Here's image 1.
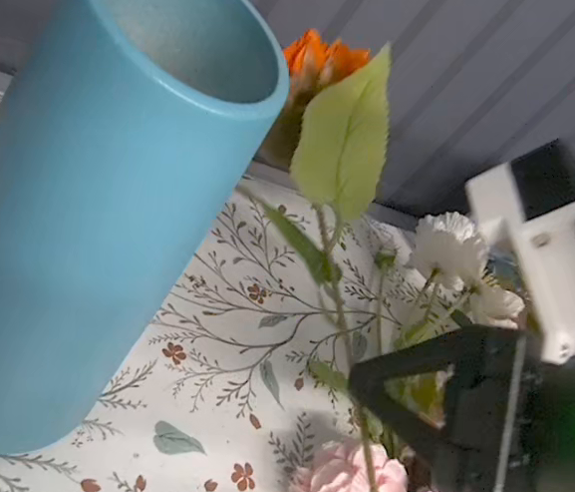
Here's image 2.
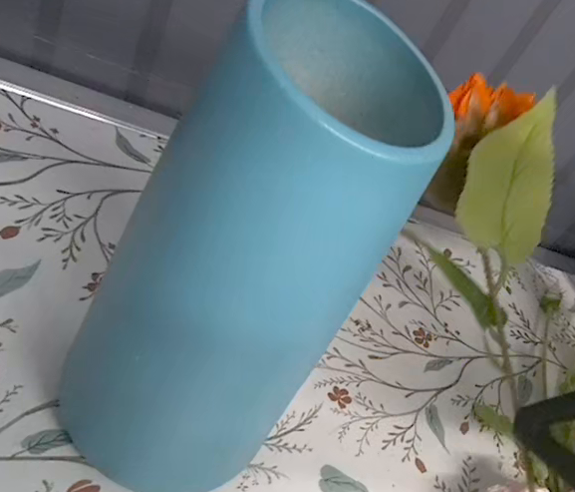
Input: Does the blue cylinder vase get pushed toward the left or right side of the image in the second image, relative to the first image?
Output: Right.
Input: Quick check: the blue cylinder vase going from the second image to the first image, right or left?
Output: Left.
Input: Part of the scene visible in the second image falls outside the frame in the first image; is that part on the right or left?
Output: Left.
